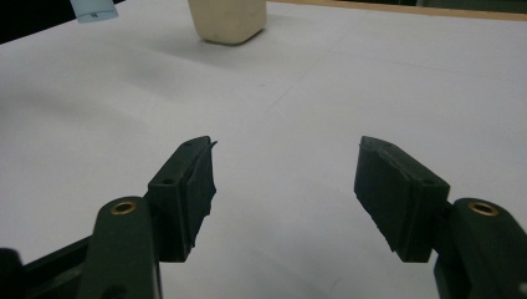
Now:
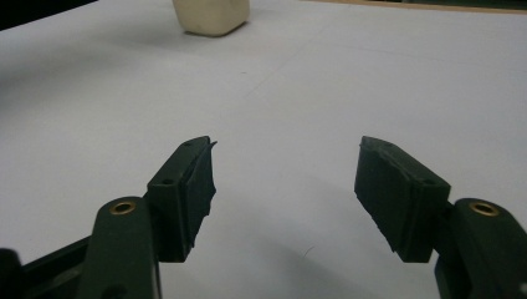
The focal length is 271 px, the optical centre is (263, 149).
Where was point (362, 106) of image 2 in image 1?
[385, 124]
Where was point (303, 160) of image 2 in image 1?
[327, 182]
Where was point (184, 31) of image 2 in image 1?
[201, 39]
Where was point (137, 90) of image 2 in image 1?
[157, 102]
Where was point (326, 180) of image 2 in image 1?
[350, 205]
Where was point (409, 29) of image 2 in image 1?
[431, 38]
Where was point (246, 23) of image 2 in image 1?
[263, 30]
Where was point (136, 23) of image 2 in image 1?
[152, 28]
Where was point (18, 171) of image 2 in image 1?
[45, 186]
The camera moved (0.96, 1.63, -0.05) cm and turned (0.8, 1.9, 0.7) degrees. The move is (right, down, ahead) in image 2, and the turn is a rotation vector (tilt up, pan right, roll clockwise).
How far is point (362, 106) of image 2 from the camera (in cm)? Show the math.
In image 1: (385, 124)
Lens distortion: small
Corrected for the turn = (385, 124) rotated by (-0.8, -1.9, -0.7) degrees = (374, 127)
Shift in y = 127 - 106 = 21 px
Pixels from centre = 127 - 149 = -22 px
Depth = (focal length × move down - pixels from centre × move ahead) / shift = (271 × 1.63 - (-22) × (-0.05)) / 21 = (441.73 - 1.1) / 21 = 440.63 / 21 = 21.0 cm
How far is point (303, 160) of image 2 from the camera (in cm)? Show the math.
In image 1: (327, 182)
Lens distortion: small
Corrected for the turn = (327, 182) rotated by (-0.8, -1.9, -0.7) degrees = (318, 185)
Shift in y = 185 - 160 = 25 px
Pixels from centre = 185 - 149 = 36 px
Depth = (focal length × move down - pixels from centre × move ahead) / shift = (271 × 1.63 - 36 × (-0.05)) / 25 = (441.73 - (-1.8)) / 25 = 443.53 / 25 = 17.7 cm
